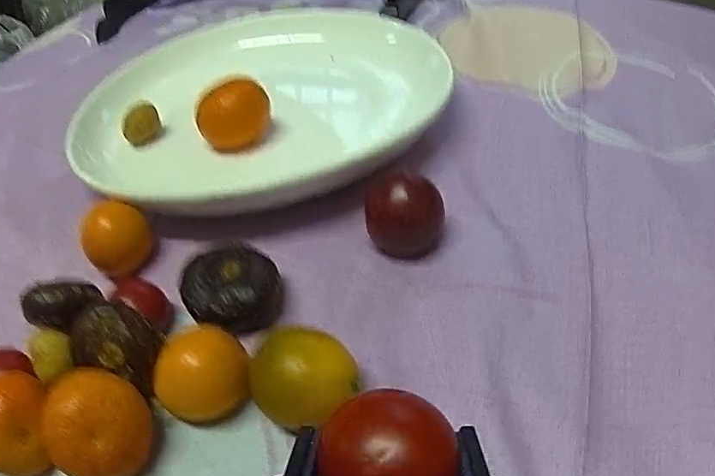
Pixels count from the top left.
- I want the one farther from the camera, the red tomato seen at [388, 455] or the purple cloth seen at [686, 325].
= purple cloth
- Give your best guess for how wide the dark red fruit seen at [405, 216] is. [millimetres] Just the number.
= 37
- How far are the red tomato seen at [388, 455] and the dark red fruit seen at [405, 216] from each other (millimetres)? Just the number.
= 149
